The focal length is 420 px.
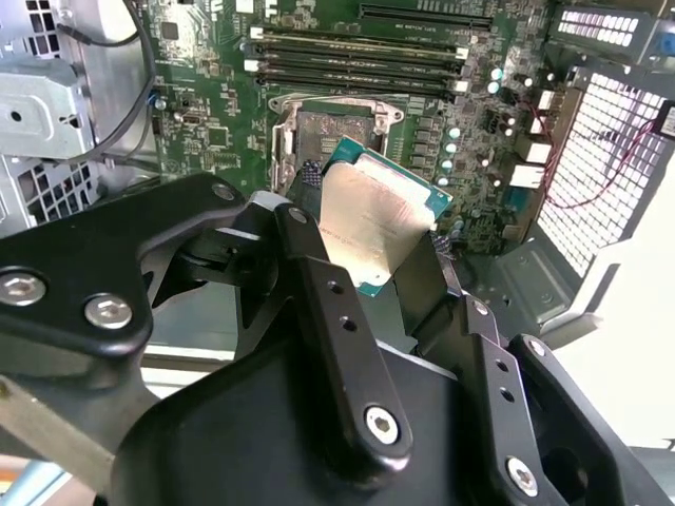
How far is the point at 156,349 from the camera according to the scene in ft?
0.82

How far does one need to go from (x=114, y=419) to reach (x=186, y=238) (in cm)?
4.0

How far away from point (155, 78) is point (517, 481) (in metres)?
0.32

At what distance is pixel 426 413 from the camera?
0.08 meters

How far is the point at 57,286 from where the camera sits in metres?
0.06

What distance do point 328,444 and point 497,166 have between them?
12.69 inches

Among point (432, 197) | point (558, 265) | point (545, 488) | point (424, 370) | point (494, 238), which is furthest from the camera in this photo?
point (494, 238)

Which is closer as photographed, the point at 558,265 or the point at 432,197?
the point at 432,197

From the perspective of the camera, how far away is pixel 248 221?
0.11 m

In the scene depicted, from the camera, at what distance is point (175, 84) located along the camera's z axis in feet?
1.02

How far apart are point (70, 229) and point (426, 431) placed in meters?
0.07

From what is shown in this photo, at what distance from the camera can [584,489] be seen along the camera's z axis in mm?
82

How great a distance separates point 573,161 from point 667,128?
0.09 meters

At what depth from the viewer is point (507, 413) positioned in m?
0.08

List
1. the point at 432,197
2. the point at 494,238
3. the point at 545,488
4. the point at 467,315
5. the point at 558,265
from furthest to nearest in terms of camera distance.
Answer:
the point at 494,238, the point at 558,265, the point at 432,197, the point at 467,315, the point at 545,488

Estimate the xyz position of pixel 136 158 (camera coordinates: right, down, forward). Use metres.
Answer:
(-0.171, -0.079, 0.358)

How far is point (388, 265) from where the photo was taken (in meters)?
0.16

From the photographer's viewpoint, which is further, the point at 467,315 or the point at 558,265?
the point at 558,265

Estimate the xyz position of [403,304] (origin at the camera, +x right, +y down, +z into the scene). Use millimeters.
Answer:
(24, 19, 146)

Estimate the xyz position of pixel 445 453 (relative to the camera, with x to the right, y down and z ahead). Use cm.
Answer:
(1.9, 3.5, 7.2)

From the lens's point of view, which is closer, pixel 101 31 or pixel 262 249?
pixel 262 249

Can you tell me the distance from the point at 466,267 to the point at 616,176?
0.15 meters

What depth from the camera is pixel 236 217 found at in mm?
105
